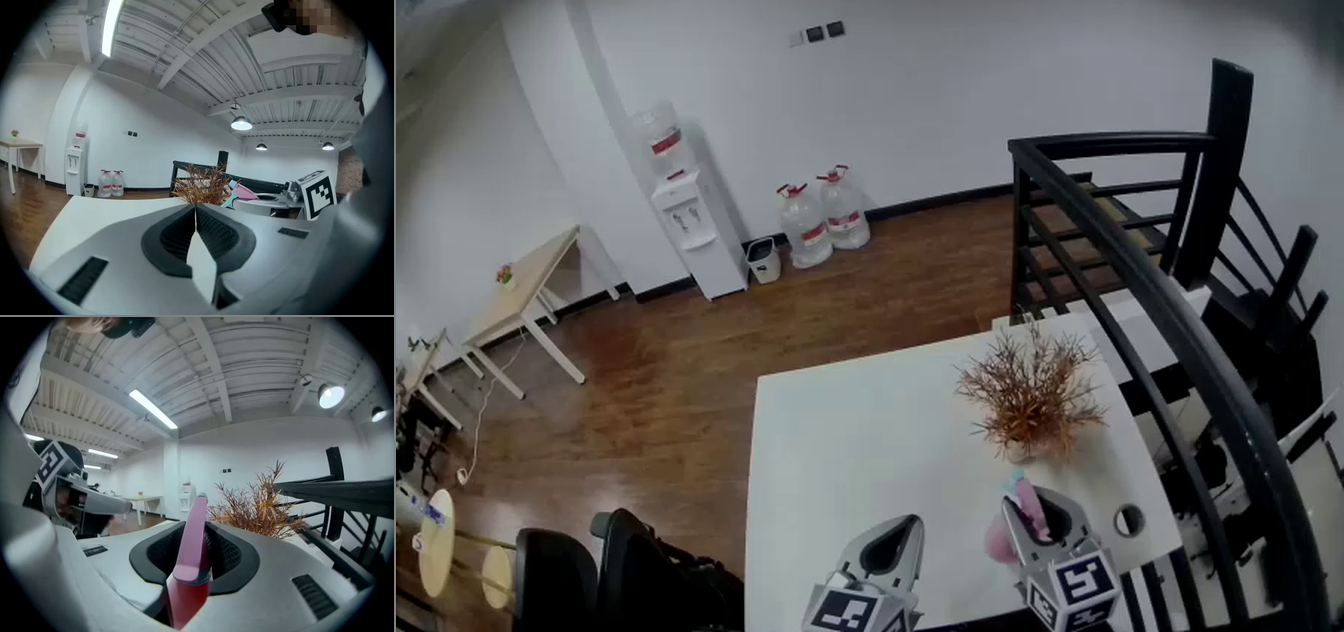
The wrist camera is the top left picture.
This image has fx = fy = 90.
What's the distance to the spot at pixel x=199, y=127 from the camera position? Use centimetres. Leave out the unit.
328.2

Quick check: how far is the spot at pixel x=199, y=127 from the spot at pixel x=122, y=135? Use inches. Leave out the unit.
95.3

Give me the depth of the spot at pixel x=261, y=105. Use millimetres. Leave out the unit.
2651

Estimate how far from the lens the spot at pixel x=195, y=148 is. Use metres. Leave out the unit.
3.229

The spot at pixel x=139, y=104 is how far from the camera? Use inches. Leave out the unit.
74.9

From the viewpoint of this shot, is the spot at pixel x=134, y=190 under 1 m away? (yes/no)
no

